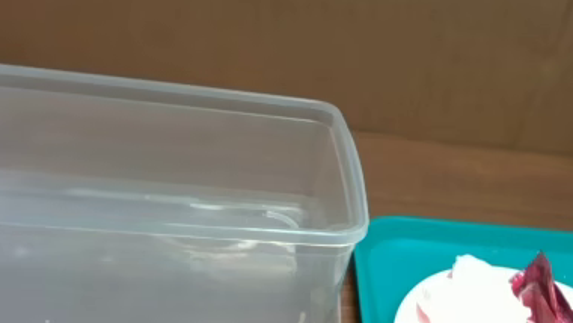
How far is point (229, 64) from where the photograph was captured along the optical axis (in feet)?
1.95

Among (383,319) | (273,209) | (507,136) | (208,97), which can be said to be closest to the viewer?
(383,319)

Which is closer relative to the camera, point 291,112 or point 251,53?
point 291,112

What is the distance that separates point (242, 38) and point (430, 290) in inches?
14.61

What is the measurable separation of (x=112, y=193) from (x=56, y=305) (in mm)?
172

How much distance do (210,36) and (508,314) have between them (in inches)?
16.97

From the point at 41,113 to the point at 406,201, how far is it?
32.4cm

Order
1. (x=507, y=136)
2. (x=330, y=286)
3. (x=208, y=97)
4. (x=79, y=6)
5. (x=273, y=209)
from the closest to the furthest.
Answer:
1. (x=330, y=286)
2. (x=208, y=97)
3. (x=273, y=209)
4. (x=79, y=6)
5. (x=507, y=136)

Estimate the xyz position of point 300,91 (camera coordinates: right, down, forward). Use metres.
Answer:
(0.019, -0.084, 0.603)

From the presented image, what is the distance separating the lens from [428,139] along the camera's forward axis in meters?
0.62

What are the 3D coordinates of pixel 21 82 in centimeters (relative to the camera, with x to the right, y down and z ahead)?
(-19.2, -5.7, 38.2)

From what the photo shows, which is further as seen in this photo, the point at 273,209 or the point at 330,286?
the point at 273,209

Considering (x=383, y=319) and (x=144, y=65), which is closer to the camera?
(x=383, y=319)

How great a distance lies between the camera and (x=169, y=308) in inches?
10.22

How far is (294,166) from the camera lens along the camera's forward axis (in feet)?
1.35

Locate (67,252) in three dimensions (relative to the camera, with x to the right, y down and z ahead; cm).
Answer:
(-10.3, 4.3, 23.9)

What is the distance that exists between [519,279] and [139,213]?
29.7cm

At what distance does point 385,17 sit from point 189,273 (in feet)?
1.36

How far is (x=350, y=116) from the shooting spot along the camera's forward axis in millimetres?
615

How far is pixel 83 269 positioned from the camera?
0.24m

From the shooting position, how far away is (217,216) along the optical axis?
412mm

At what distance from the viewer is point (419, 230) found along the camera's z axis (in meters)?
0.41

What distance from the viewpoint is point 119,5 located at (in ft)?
1.86
